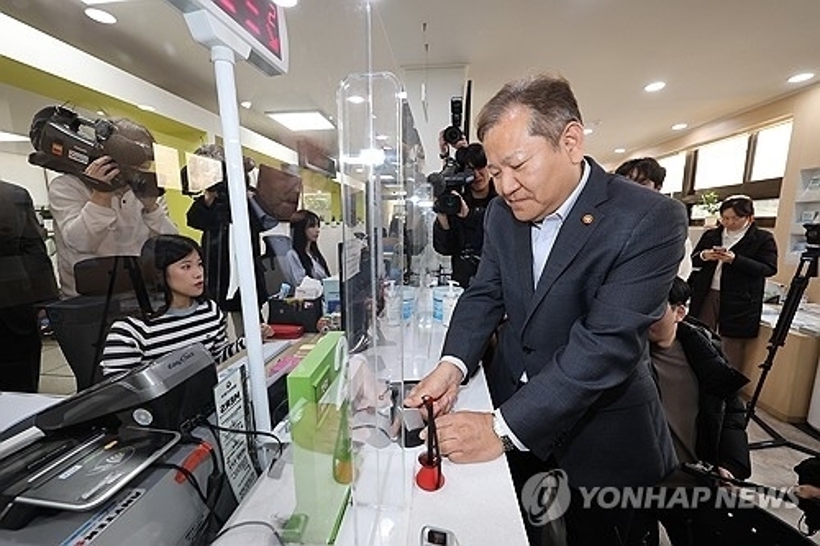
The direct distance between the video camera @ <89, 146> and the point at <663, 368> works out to 221.5 centimeters.
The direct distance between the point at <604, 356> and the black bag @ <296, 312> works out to 103.5 centimeters.
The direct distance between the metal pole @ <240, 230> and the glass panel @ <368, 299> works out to 31.3 centimeters.
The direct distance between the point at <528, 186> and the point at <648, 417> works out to 70.3 centimeters.
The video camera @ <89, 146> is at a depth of 159.0 centimeters.
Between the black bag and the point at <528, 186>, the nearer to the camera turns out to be the point at <528, 186>.
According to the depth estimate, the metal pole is 98.2 centimeters from the camera.
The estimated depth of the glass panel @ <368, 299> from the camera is 93.5 centimeters.
